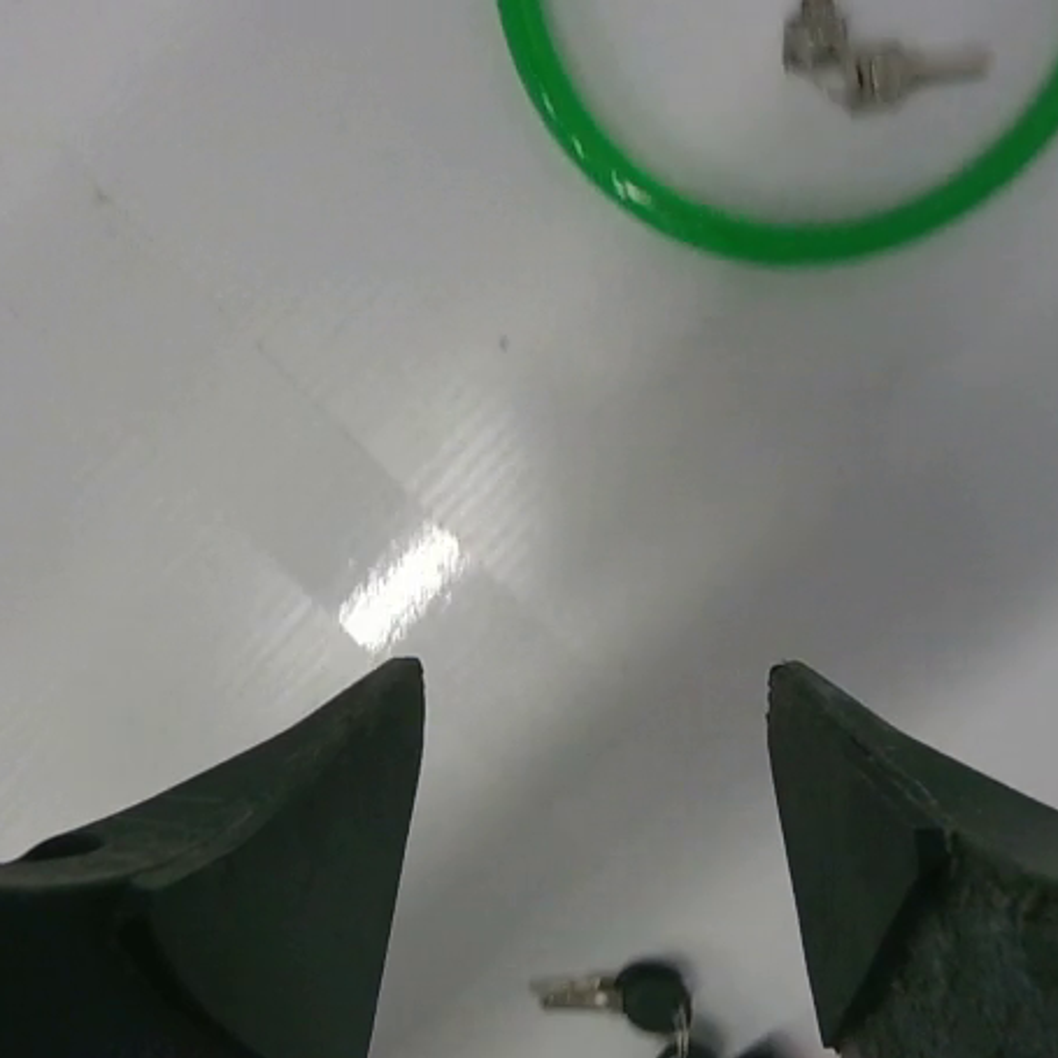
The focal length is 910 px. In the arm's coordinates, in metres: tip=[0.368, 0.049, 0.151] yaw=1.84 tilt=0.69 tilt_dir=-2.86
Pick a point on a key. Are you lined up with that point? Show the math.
Key: pixel (649, 994)
Spot straight below the gripper: (606, 541)
Offset right in the image ~ 0.015 m
Offset up in the image ~ -0.162 m
Image right, in the arm's axes = (cos(yaw), sin(yaw)) = (cos(1.84), sin(1.84)) = (-0.266, 0.964)
Image up, in the arm's axes = (-sin(yaw), cos(yaw)) = (-0.964, -0.266)
Move = offset right * image right + offset up * image up = 0.015 * (-0.266, 0.964) + (-0.162) * (-0.964, -0.266) = (0.152, 0.058) m
Target = tip + move = (0.368, 0.049) + (0.152, 0.058) = (0.520, 0.107) m
Length of the move = sqrt(0.152**2 + 0.058**2) = 0.163 m
Lined up (within 0.02 m)? 0.163 >= 0.02, so no
